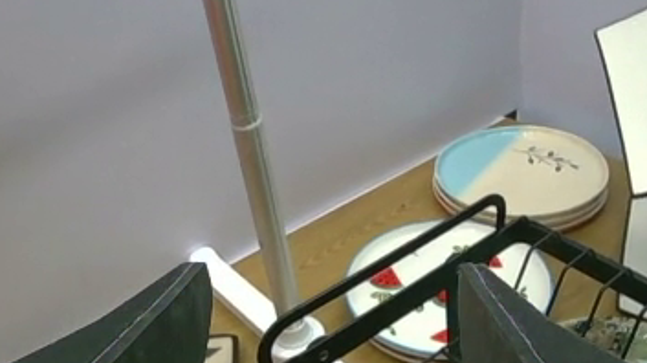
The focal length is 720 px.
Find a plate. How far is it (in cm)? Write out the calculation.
Location: (547, 171)
Edges: (435, 171), (607, 171)
Apparent size = 607 - 435 = 172 px
Actual size ≈ 20.6 cm
Depth = focal length · actual size / apparent size = 720 · 20.6 / 172 = 86.2 cm
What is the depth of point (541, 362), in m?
0.091
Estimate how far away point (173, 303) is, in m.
0.121
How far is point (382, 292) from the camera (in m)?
0.724
